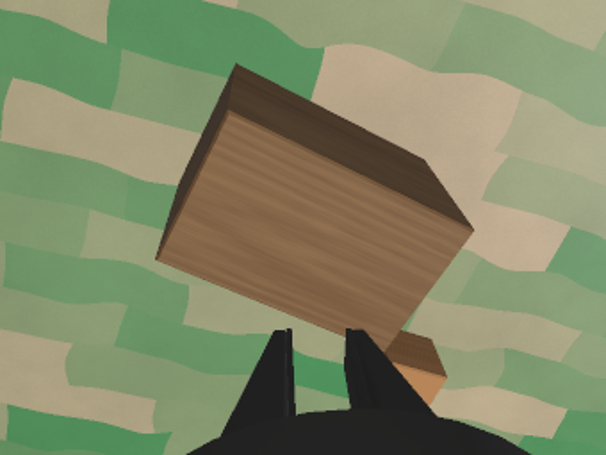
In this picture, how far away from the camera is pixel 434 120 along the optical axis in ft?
0.729

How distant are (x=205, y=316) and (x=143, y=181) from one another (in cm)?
6.9

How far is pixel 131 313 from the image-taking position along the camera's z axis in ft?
0.833

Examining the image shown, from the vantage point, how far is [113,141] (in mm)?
217

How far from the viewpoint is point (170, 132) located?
217 mm

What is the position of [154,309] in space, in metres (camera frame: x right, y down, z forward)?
(-0.066, 0.036, 0.254)

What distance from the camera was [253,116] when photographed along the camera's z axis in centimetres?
16.0

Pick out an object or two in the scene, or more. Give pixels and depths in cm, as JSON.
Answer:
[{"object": "block", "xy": [311, 213], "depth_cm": 16.8}]

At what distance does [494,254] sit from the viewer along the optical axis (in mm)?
252

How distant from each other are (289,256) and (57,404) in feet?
0.560

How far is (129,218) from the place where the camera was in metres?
0.233

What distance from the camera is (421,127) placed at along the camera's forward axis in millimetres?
223

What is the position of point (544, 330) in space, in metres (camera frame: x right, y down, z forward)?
(0.112, 0.048, 0.274)
